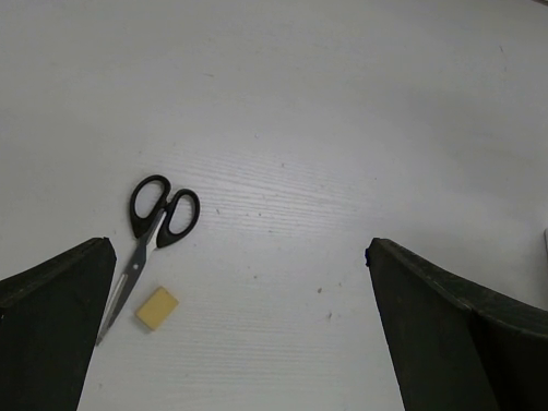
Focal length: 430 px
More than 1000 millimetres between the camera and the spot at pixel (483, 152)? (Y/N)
N
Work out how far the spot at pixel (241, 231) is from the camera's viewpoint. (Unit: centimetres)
42.2 centimetres
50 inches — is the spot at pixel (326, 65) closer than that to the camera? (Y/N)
Y
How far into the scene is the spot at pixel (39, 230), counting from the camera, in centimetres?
35.4 centimetres
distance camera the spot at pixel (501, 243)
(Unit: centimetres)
54.7 centimetres
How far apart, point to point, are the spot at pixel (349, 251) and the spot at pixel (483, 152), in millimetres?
256 millimetres
